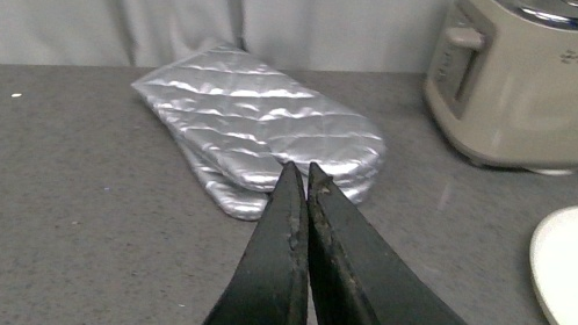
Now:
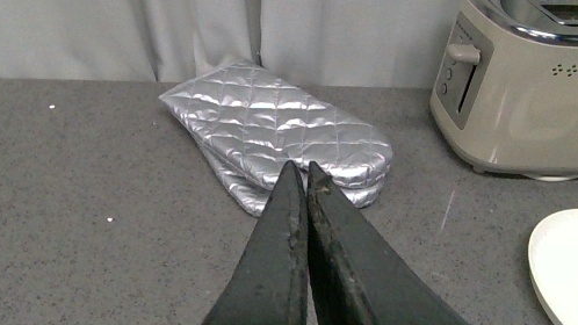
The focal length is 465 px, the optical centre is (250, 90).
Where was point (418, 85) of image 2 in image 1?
[412, 69]
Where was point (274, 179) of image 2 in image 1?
[258, 178]
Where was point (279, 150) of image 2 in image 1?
[261, 143]
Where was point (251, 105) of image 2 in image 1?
[232, 93]
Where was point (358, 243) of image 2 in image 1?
on the gripper
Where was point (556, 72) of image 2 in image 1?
[564, 59]
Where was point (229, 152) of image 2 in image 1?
[206, 147]
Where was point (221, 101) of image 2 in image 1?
[199, 89]
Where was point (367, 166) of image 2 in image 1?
[357, 162]
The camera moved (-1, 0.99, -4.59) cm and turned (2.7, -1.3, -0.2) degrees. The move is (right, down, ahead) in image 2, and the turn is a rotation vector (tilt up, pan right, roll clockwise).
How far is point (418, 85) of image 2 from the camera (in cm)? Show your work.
In image 1: (412, 69)
Lens distortion: small
Corrected for the turn = (412, 69) rotated by (-2.7, 1.3, 0.2) degrees = (424, 91)
Parallax in x = 424 - 418 = 6 px, too small to triangulate
Depth by eye ≈ 68.1 cm
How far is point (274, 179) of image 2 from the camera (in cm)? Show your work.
In image 1: (258, 178)
Lens distortion: small
Corrected for the turn = (258, 178) rotated by (-2.7, 1.3, 0.2) degrees = (268, 201)
Parallax in y = 201 - 179 = 22 px
Pixels from centre = 201 - 90 = 111 px
Depth = (focal length × move down - pixels from centre × move ahead) / parallax = (465 × 0.99 - 111 × (-4.59)) / 22 = (460.35 - (-509.49)) / 22 = 969.84 / 22 = 44.1 cm
